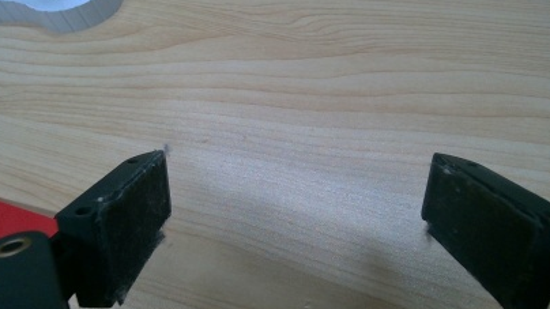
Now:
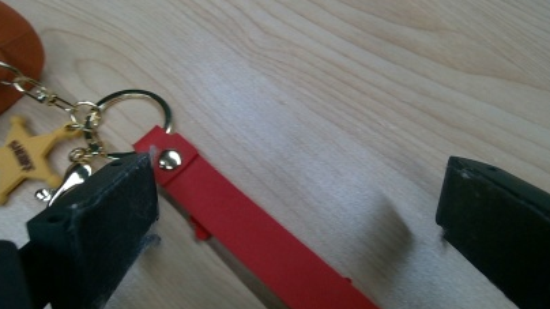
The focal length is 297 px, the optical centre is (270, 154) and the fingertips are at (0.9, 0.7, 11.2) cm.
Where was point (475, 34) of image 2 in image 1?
[168, 21]
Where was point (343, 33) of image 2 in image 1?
[65, 62]
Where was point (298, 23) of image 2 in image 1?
[29, 70]
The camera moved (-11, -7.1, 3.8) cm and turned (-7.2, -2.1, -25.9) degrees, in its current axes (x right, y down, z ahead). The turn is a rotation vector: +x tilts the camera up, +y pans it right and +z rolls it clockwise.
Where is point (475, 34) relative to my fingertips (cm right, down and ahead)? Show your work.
In image 1: (168, 21)
Lens distortion: small
With the camera's turn undone = (168, 21) rotated by (7.2, 2.1, 25.9) degrees = (254, -56)
Disparity in x = 254 - 475 = -221 px
Pixels from centre = 254 - 270 = -16 px
Depth = (focal length · move right - pixels from centre · move ahead) / disparity = (297 · (-11) - (-16) · 3.8) / (-221) = (-3267 - (-60.8)) / (-221) = -3206.2 / (-221) = 14.5 cm
Right of the camera = (x - centre x) · depth / focal length = (475 - 270) · 14.5 / 297 = 10.0 cm
Down from the camera = (y - centre y) · depth / focal length = (34 - 154) · 14.5 / 297 = -5.9 cm
Offset = (right, down, depth) - fingertips = (10.0, -5.9, 14.5) - (0.9, 0.7, 11.2) = (9.1, -6.6, 3.3) cm
Between the fingers? no
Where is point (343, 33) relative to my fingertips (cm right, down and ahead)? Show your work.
In image 1: (65, 62)
Lens distortion: small
With the camera's turn undone = (65, 62) rotated by (7.2, 2.1, 25.9) degrees = (139, -61)
Disparity in x = 139 - 343 = -204 px
Pixels from centre = 139 - 270 = -131 px
Depth = (focal length · move right - pixels from centre · move ahead) / disparity = (297 · (-11) - (-131) · 3.8) / (-204) = (-3267 - (-497.8)) / (-204) = -2769.2 / (-204) = 13.6 cm
Right of the camera = (x - centre x) · depth / focal length = (343 - 270) · 13.6 / 297 = 3.3 cm
Down from the camera = (y - centre y) · depth / focal length = (33 - 154) · 13.6 / 297 = -5.5 cm
Offset = (right, down, depth) - fingertips = (3.3, -5.5, 13.6) - (0.9, 0.7, 11.2) = (2.4, -6.2, 2.4) cm
Between the fingers? no
